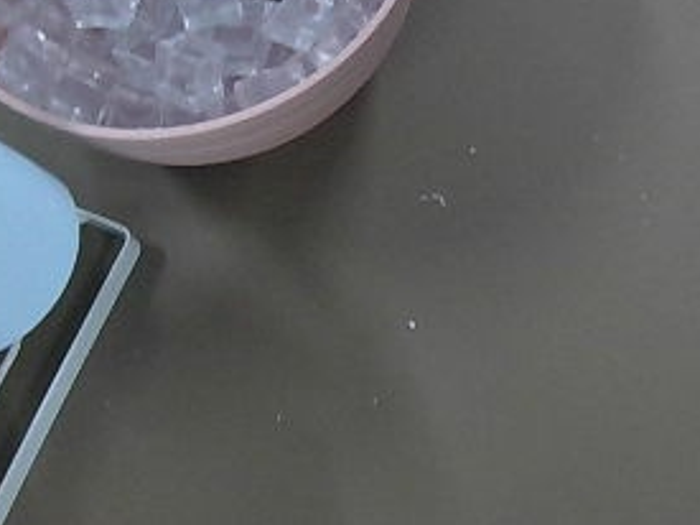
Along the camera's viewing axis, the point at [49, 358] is 0.50 meters out.
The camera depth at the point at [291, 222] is 0.51 meters.
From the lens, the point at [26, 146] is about 0.54 meters away.
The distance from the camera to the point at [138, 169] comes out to 0.53 meters.
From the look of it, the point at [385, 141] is 0.51 meters from the camera.
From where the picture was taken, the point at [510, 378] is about 0.47 meters away.
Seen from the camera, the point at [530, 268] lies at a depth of 0.49 meters.
